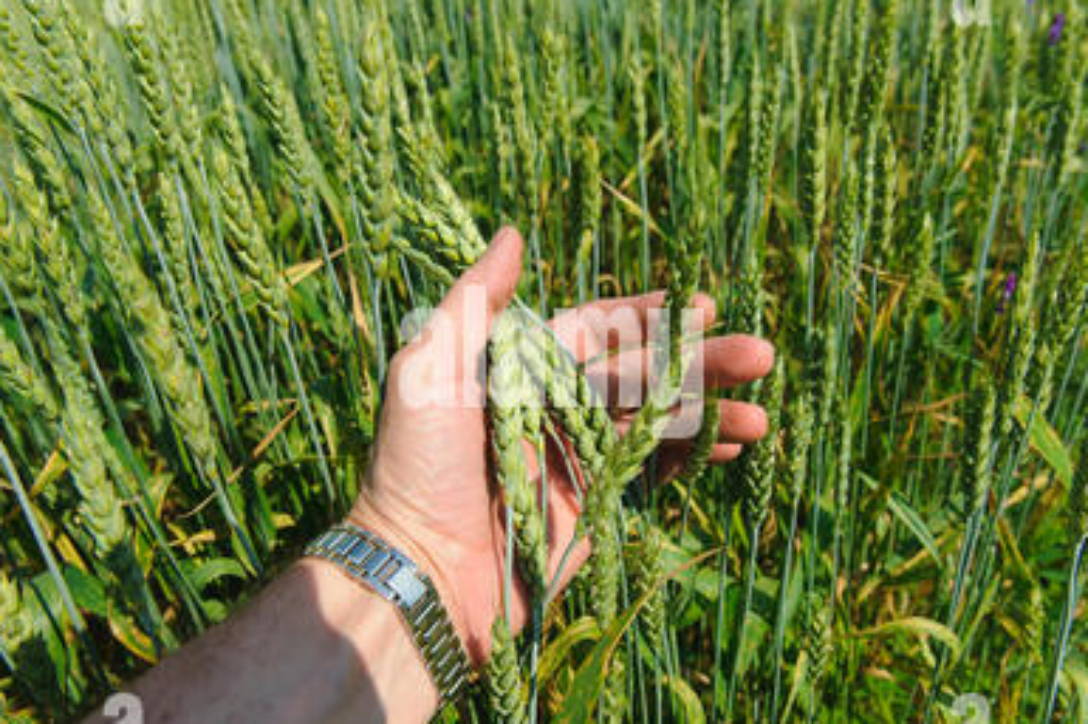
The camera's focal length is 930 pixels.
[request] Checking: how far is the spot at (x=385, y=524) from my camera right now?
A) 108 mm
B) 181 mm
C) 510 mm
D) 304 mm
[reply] D) 304 mm
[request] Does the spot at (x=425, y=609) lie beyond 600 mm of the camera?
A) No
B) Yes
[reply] A) No
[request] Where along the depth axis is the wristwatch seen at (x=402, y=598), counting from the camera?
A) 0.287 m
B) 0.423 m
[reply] A) 0.287 m
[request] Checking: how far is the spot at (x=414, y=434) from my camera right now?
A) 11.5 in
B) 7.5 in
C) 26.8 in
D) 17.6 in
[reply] A) 11.5 in
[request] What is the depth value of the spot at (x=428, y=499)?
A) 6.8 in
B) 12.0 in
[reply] B) 12.0 in
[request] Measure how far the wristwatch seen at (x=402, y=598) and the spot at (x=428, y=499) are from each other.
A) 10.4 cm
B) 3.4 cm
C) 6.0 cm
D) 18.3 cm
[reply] B) 3.4 cm
